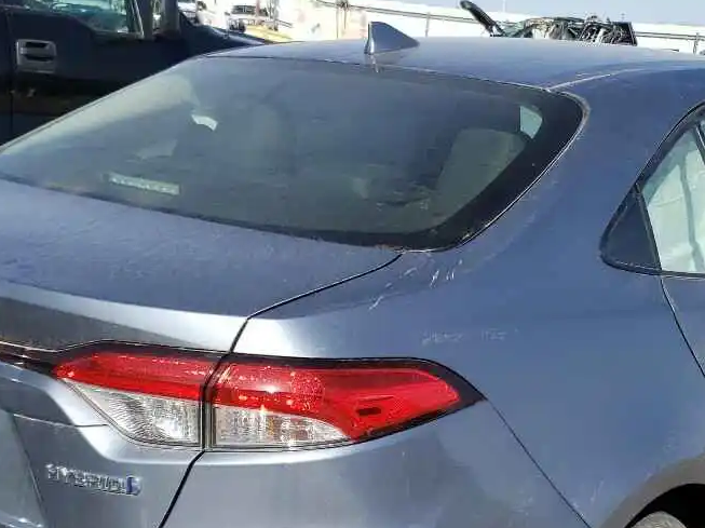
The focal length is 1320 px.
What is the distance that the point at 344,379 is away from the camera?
2084 millimetres

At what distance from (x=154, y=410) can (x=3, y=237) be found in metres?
0.56

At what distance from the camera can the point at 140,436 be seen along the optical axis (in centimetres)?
210

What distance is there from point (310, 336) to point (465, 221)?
53 cm

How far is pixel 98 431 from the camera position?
6.93 feet

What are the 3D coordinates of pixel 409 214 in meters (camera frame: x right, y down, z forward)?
(0.11, -0.09, 2.52)

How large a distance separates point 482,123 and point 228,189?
576 millimetres

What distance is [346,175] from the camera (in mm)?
2721

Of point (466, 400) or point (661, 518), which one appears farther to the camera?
point (661, 518)

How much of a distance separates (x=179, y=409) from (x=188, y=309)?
16cm

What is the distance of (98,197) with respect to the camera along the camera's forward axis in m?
2.72

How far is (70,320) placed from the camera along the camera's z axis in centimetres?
214

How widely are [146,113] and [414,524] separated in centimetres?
150

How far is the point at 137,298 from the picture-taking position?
7.01 feet

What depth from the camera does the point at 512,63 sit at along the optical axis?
10.6ft

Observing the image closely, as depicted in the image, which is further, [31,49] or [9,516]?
[31,49]

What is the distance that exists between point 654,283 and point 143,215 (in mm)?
1044

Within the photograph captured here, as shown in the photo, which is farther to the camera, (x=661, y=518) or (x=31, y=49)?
(x=31, y=49)

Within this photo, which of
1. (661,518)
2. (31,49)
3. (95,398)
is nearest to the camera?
(95,398)

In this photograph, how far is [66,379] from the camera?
84.1 inches

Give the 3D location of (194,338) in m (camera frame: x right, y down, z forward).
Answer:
(-0.24, 0.12, 2.07)

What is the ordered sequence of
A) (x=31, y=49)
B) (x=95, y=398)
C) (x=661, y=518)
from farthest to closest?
1. (x=31, y=49)
2. (x=661, y=518)
3. (x=95, y=398)

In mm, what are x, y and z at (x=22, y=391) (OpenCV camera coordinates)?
(-542, 211, 2182)
